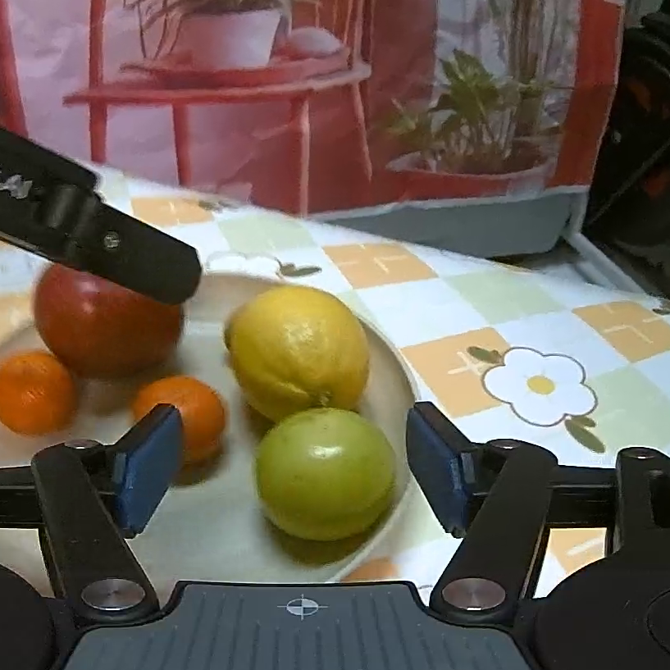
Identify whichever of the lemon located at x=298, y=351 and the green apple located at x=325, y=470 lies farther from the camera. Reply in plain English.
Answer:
That would be the lemon.
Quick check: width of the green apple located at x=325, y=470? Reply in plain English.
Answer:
Looks like 4.6 cm.
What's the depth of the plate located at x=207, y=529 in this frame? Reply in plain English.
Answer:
Close to 20.9 cm.
